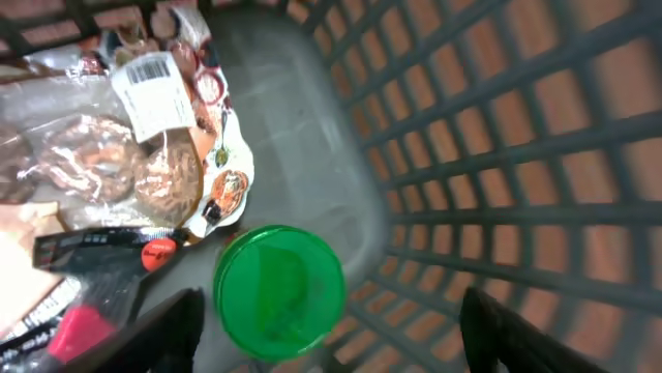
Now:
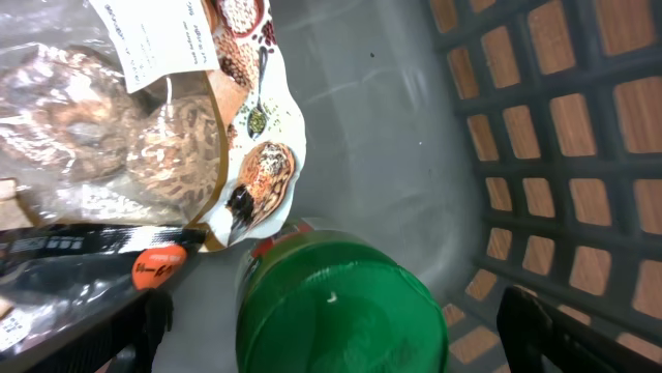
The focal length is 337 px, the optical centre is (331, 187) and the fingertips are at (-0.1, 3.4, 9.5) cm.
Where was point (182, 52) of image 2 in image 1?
[172, 116]
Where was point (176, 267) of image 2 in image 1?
[169, 255]
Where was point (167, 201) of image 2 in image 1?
[162, 211]
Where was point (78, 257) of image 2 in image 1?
[105, 247]
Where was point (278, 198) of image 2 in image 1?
[237, 202]
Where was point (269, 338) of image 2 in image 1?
[235, 270]
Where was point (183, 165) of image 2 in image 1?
[174, 185]
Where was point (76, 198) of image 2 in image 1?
[99, 212]
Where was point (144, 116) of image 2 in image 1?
[145, 157]
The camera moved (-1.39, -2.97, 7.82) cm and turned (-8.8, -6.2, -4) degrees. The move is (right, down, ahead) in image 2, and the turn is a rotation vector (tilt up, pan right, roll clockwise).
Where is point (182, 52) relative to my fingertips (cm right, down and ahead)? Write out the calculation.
Match in image 1: (172, 116)
Lens distortion: small
Corrected for the turn = (172, 116) rotated by (8.8, 6.2, 4) degrees = (215, 54)
Parallax in x = 215 - 182 = 33 px
Pixels from centre = 215 - 331 = -116 px
Depth = (focal length * move right - pixels from centre * move ahead) / parallax = (337 * (-1.39) - (-116) * 7.82) / 33 = (-468.43 - (-907.12)) / 33 = 438.69 / 33 = 13.3 cm
Right of the camera = (x - centre x) * depth / focal length = (182 - 331) * 13.3 / 337 = -5.9 cm
Down from the camera = (y - centre y) * depth / focal length = (52 - 187) * 13.3 / 337 = -5.3 cm
Offset = (right, down, depth) - fingertips = (-5.9, -5.3, 13.3) - (-0.1, 3.4, 9.5) = (-5.8, -8.7, 3.8) cm
Is that point where the fingertips would close? no
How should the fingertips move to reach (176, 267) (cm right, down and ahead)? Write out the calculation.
Match in image 1: (169, 255)
Lens distortion: small
Corrected for the turn = (169, 255) rotated by (8.8, 6.2, 4) degrees = (212, 191)
Parallax in y = 191 - 267 = -76 px
Pixels from centre = 191 - 187 = 4 px
Depth = (focal length * move down - pixels from centre * move ahead) / parallax = (337 * (-2.97) - 4 * 7.82) / (-76) = (-1000.89 - 31.28) / (-76) = -1032.17 / (-76) = 13.6 cm
Right of the camera = (x - centre x) * depth / focal length = (176 - 331) * 13.6 / 337 = -6.3 cm
Down from the camera = (y - centre y) * depth / focal length = (267 - 187) * 13.6 / 337 = 3.2 cm
Offset = (right, down, depth) - fingertips = (-6.3, 3.2, 13.6) - (-0.1, 3.4, 9.5) = (-6.2, -0.2, 4.1) cm
Is that point where the fingertips would close? no
